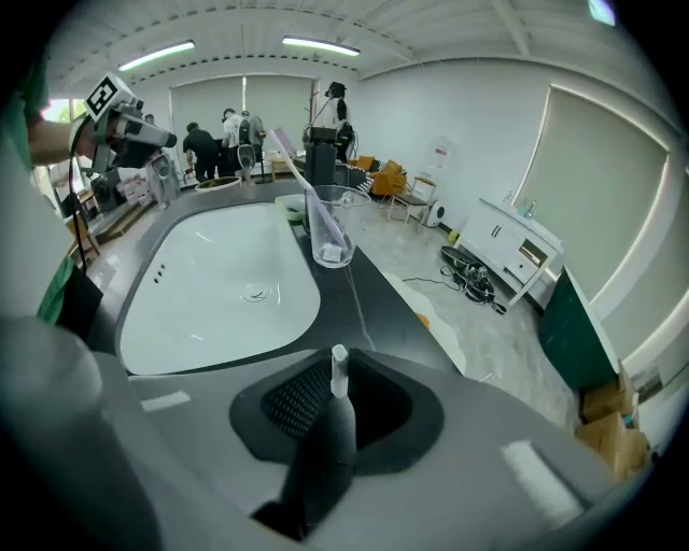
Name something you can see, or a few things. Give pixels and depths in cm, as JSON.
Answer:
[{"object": "toothbrush", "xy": [328, 231], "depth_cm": 20.6}]

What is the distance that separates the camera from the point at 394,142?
2.674m

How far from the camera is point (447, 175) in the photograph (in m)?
2.007

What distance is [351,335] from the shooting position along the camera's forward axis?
175mm

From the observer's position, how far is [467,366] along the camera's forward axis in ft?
2.704

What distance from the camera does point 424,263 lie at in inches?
62.43

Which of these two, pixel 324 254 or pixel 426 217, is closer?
pixel 324 254

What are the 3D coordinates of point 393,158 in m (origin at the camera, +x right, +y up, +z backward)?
(1.079, 2.240, -2.833)

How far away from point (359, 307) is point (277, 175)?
443.7cm

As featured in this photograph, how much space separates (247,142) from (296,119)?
187.0 cm

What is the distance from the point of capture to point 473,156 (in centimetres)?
158.9

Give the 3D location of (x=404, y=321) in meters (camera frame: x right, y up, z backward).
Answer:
(0.081, -0.065, -0.193)

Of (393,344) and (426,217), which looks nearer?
(393,344)

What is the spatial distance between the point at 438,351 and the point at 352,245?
0.176 meters

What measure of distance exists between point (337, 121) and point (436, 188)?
6.094 feet

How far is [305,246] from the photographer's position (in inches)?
11.40

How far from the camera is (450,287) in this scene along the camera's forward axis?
1.353 m

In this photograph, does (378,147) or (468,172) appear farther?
(378,147)
